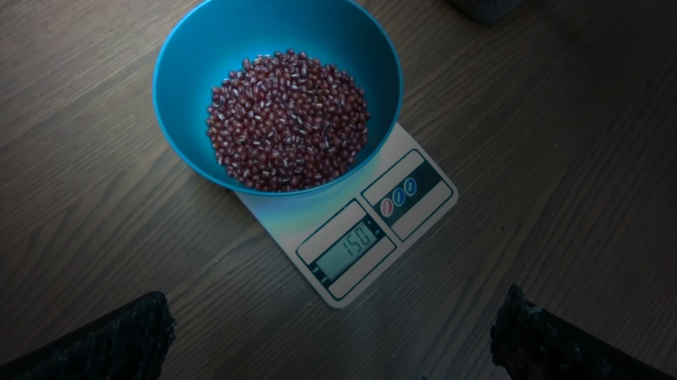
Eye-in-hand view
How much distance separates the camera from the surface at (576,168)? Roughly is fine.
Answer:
34 cm.
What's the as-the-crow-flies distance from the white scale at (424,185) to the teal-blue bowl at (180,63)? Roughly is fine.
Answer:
22 cm.
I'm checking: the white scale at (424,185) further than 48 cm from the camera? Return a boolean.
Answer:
False
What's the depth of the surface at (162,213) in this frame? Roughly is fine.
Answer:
30 cm.
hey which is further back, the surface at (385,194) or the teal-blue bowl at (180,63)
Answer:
The surface at (385,194).
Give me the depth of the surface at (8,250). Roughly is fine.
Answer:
29 cm.
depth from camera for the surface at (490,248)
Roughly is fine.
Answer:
31 cm.
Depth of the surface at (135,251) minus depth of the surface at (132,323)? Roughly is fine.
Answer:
21 cm.
